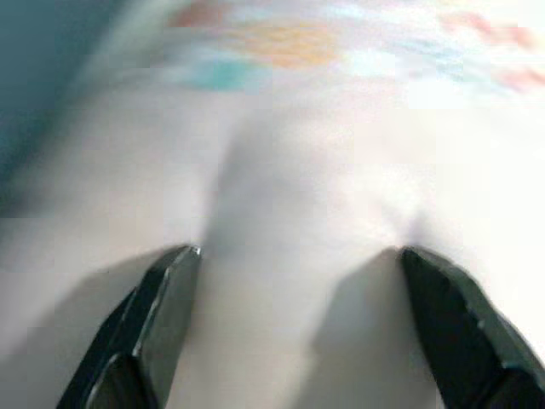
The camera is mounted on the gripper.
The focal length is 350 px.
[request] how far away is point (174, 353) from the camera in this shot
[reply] 3.4 in
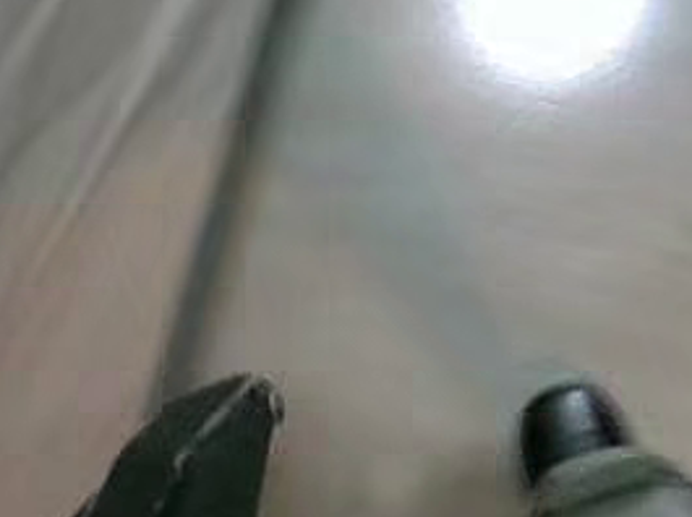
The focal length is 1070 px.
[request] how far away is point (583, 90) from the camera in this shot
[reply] 25.2 in
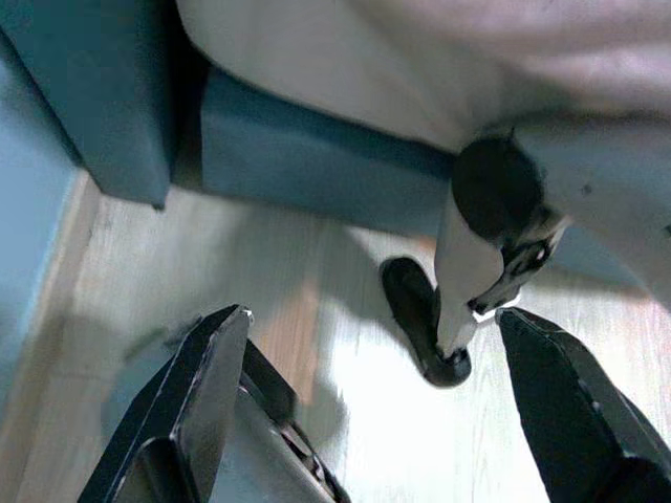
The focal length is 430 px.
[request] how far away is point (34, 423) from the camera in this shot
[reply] 19.0 in
